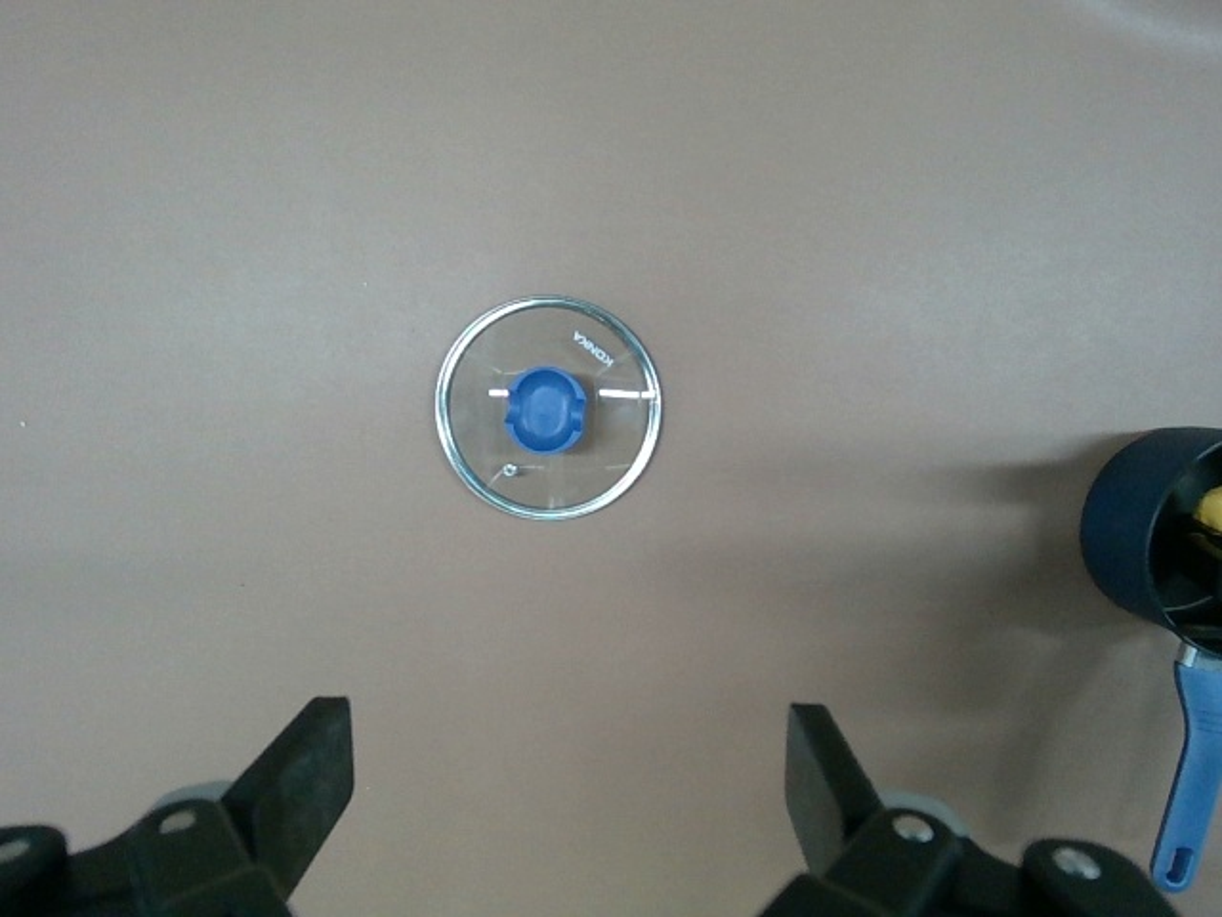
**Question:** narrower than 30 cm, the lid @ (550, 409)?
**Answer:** Yes

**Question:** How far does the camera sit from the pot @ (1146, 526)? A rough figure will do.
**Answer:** 51 cm

